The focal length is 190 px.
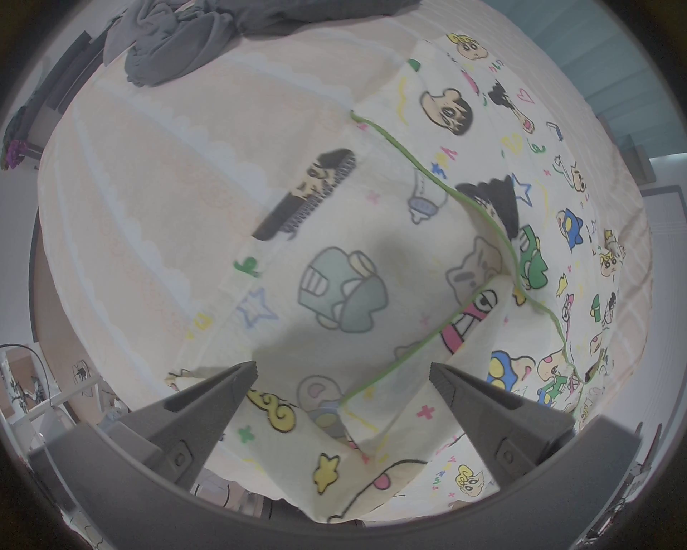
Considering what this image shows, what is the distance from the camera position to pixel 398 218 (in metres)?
0.094

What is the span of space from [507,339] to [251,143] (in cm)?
20.8

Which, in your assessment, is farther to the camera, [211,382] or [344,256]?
[344,256]

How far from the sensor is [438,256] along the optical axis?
0.317ft

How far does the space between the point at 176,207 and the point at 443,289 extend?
0.167 metres

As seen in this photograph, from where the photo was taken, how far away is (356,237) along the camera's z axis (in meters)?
0.095

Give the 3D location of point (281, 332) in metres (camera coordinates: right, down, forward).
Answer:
(-0.033, 0.030, 0.093)

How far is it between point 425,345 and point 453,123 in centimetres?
14.2

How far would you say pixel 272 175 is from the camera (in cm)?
9.1

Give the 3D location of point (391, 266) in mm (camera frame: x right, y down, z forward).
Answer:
(26, -5, 97)

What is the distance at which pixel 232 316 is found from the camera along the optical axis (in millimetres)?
88

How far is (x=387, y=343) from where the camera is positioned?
9.7 cm

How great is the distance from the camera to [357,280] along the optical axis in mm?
96

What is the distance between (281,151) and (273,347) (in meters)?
0.108

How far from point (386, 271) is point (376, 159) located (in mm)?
61

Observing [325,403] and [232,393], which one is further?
[325,403]

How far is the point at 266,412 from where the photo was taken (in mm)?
78

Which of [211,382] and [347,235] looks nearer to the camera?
[211,382]

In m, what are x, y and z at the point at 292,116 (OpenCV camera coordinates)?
(-0.031, -0.097, 0.090)

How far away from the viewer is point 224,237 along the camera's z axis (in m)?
0.090

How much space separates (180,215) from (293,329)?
0.321ft
